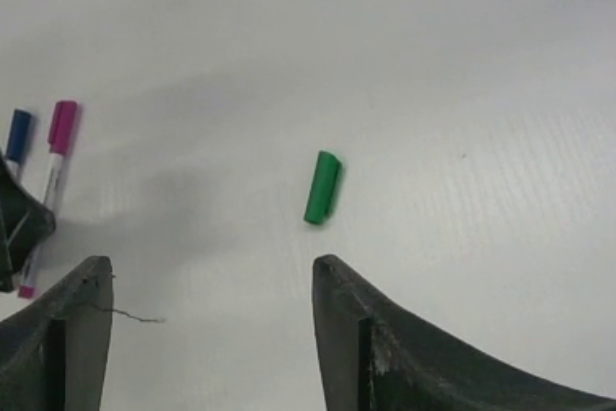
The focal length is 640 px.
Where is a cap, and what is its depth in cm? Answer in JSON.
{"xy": [320, 190], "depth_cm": 36.4}
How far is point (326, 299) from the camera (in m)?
0.128
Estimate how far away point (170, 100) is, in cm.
43.0
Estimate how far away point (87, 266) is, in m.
0.134
